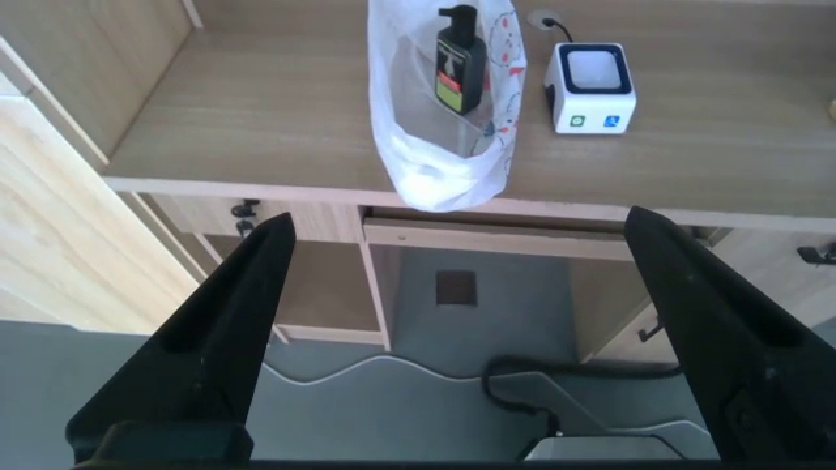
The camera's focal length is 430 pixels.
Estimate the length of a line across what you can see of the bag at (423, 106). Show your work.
Real size ≈ 16.8 cm
Endpoints: (370, 106), (520, 106)
Size in pixels = 520 - 370 = 150 px
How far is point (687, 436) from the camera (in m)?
1.042
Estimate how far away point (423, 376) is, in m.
1.076
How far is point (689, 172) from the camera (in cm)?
51.6
